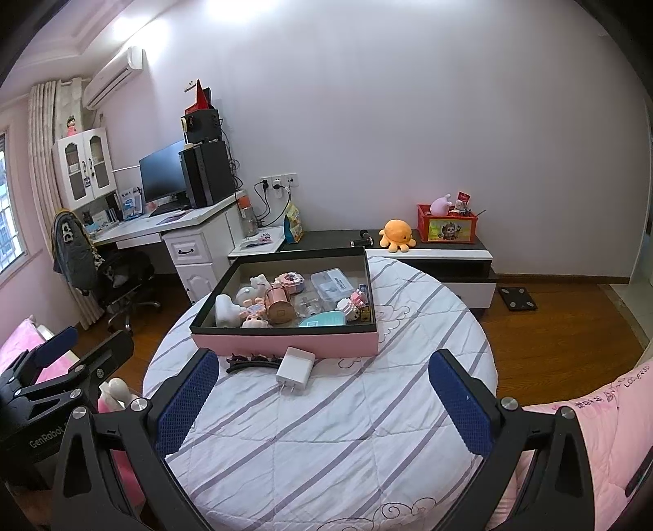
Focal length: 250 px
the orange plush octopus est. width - 0.17 m
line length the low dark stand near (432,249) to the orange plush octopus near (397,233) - 0.21 m
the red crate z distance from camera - 1.23 m
